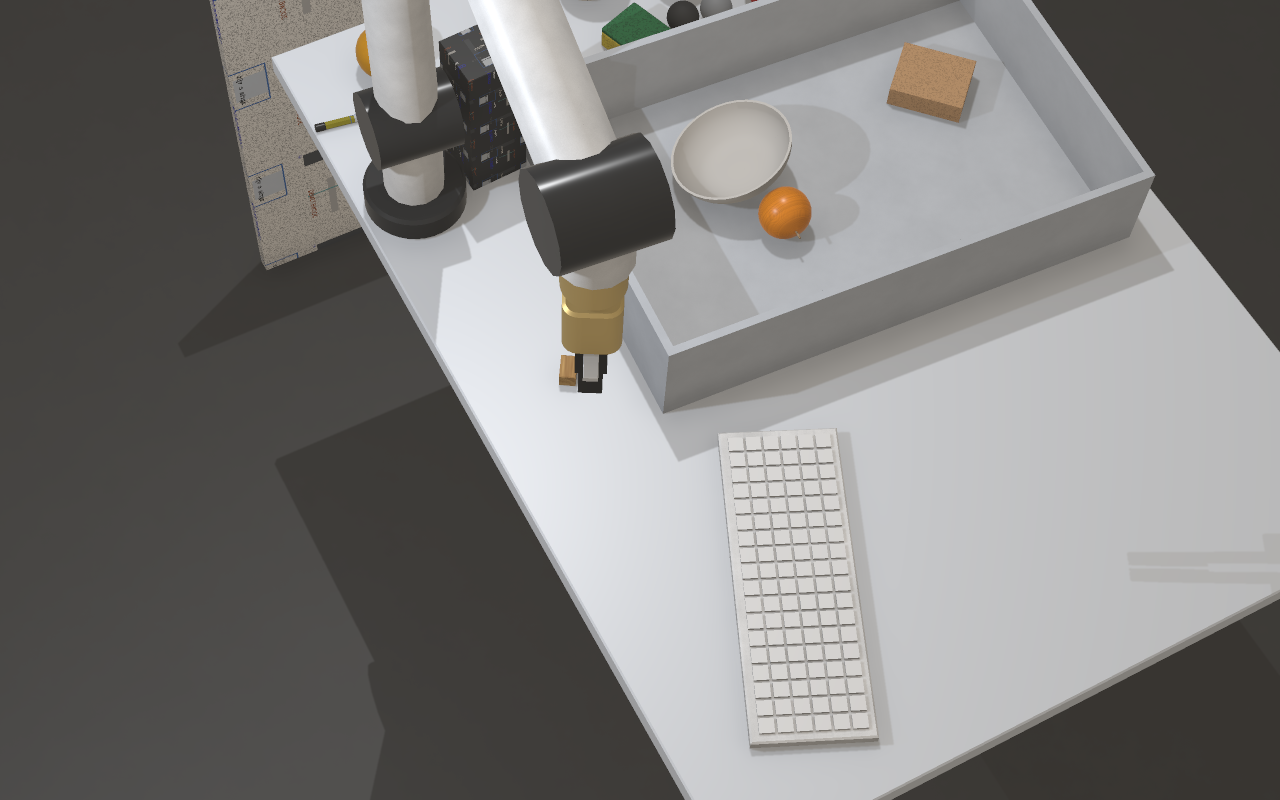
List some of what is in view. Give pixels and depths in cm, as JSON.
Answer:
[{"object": "bowl", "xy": [732, 151], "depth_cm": 247.9}, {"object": "box", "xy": [481, 111], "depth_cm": 233.5}]

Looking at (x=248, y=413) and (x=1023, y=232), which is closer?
(x=1023, y=232)

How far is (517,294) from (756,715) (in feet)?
1.864

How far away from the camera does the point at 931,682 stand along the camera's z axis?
2161mm

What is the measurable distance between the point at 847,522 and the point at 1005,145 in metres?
0.558

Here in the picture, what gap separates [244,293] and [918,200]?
1.179 m

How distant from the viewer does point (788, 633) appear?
7.100ft

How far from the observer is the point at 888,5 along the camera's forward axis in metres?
2.567

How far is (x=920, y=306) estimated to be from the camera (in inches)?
93.23

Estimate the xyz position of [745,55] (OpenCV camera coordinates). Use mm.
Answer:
(126, -412, 2523)

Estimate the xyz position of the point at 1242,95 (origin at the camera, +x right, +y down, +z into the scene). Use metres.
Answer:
(0.991, -0.501, 3.474)

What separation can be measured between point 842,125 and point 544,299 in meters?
0.433

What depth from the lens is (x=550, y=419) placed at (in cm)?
230.0

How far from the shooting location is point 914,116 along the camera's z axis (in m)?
2.530

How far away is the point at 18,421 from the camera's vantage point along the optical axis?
120.78 inches

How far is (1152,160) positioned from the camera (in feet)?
11.148

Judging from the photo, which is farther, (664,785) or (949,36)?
(664,785)

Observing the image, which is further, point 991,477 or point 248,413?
point 248,413
